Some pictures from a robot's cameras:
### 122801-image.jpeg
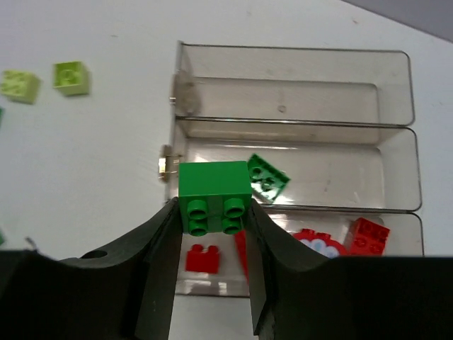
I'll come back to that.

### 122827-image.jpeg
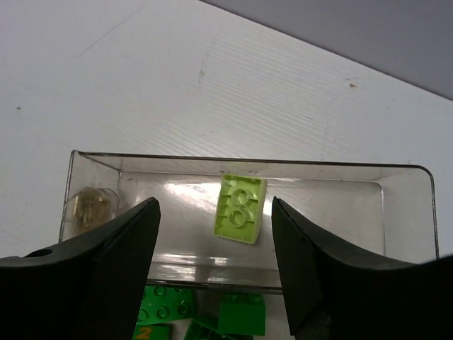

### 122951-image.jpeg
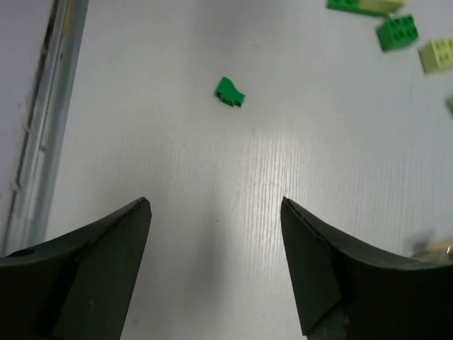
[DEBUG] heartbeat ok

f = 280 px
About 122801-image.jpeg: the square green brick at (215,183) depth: 13.0 centimetres
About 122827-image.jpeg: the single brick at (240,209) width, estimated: 3.5 centimetres
